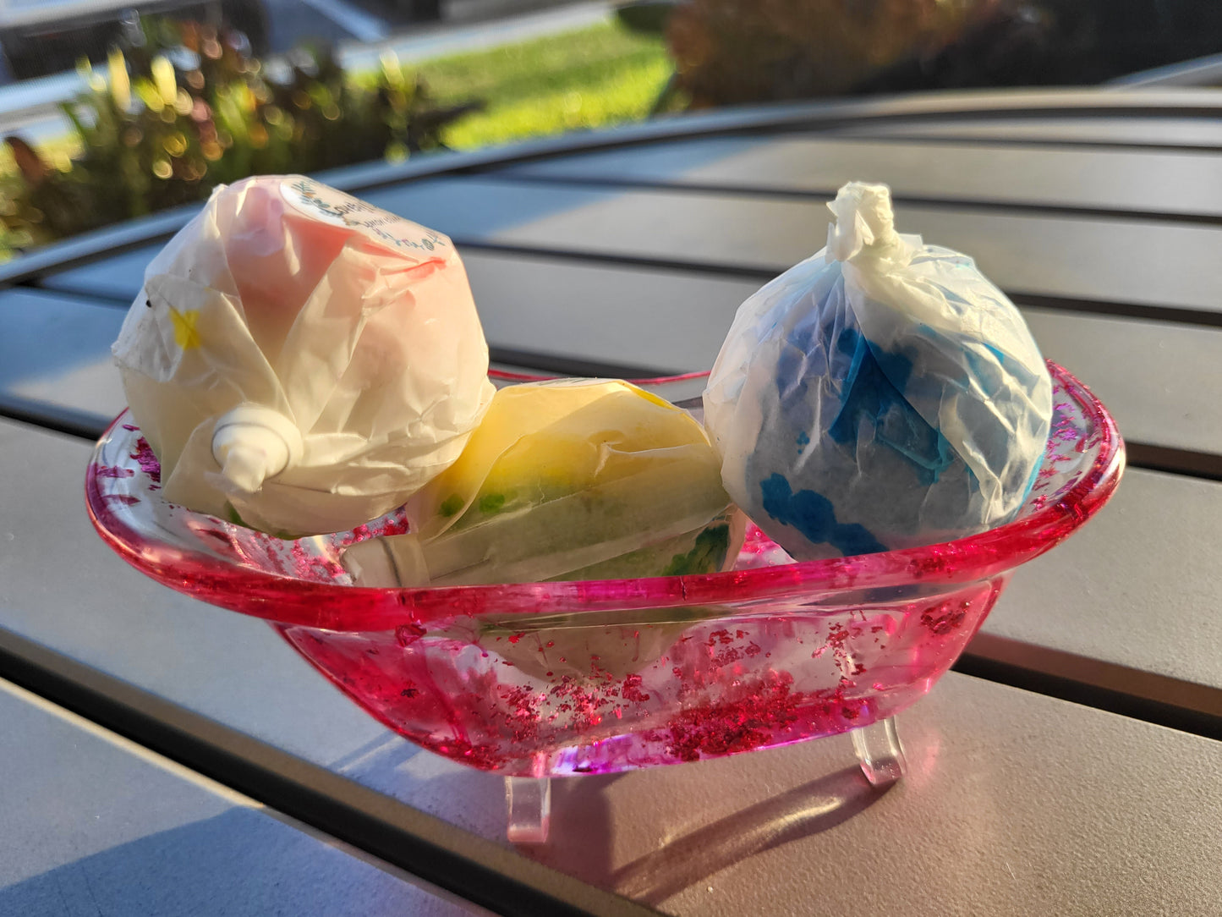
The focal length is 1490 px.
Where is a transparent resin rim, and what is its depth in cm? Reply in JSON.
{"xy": [621, 595], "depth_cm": 23.2}
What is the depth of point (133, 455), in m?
0.271
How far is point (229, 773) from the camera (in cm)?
29.3
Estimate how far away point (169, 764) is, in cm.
29.6
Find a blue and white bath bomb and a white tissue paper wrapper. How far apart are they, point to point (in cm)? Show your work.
Blue and white bath bomb: at (876, 395), depth ~ 24.8 cm
White tissue paper wrapper: at (304, 359), depth ~ 24.3 cm
Offset across the image ~ 9.5 cm
Depth offset = 24.8 - 24.3 = 0.5 cm
Straight-line distance = sqrt(offset across the image**2 + depth offset**2) = sqrt(9.5**2 + 0.5**2) = 9.5 cm
